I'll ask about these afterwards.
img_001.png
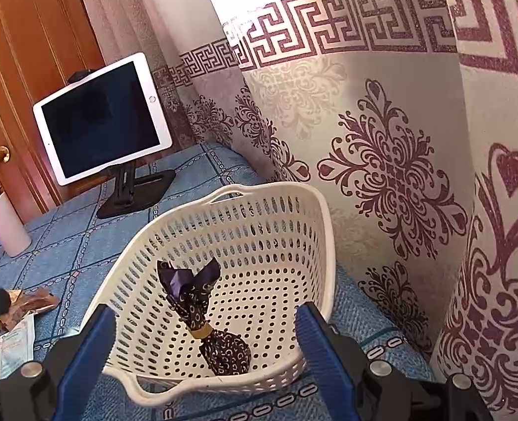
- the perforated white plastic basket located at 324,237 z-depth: 176 millimeters.
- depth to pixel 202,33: 426 millimeters.
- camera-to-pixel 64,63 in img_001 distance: 832 millimeters.
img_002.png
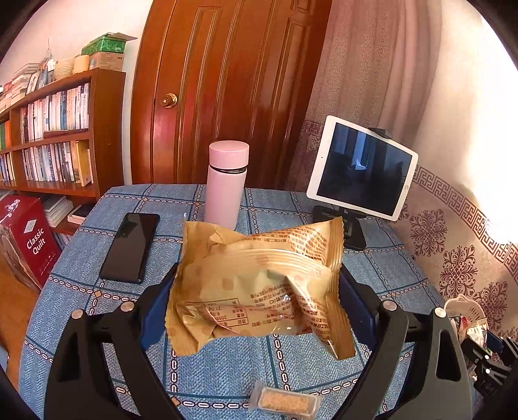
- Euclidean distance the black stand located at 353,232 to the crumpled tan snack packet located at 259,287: 432 millimeters.
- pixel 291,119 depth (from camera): 837 millimeters.
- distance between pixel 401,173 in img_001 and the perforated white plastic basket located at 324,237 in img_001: 83 millimeters.
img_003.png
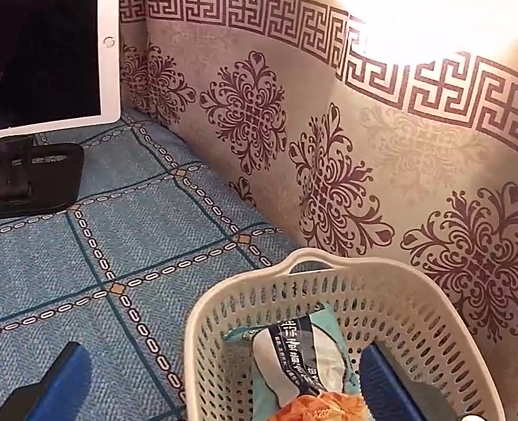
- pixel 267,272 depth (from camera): 231 millimeters.
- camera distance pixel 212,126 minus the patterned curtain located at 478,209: 211 millimeters.
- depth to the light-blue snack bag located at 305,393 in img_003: 176 millimeters.
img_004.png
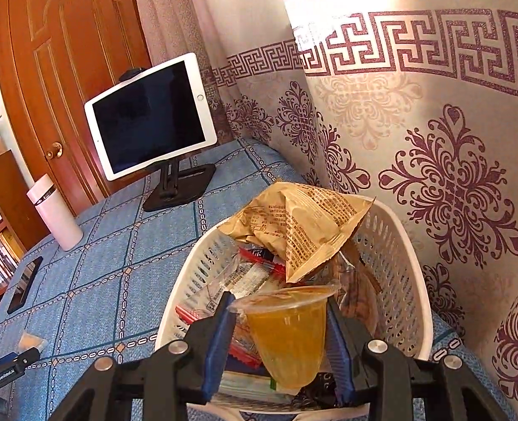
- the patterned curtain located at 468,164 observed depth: 137 millimeters.
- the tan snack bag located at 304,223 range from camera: 150 millimeters.
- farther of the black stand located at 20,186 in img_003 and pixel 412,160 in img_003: The black stand located at 20,186 in img_003.
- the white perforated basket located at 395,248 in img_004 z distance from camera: 150 millimeters.
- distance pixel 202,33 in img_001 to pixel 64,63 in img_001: 756 millimeters.
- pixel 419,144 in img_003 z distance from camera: 234 millimeters.
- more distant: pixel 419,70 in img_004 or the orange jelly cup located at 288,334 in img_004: Pixel 419,70 in img_004.
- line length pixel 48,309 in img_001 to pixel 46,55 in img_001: 990 millimeters.
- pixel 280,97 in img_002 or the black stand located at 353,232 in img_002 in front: The black stand located at 353,232 in img_002.
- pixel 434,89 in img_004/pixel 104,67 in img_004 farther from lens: Pixel 104,67 in img_004.
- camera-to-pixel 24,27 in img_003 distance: 283 millimeters.
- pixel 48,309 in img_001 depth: 289 millimeters.
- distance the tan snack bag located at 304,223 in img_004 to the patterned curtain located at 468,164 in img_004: 129 millimeters.
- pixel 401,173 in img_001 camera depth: 204 millimeters.
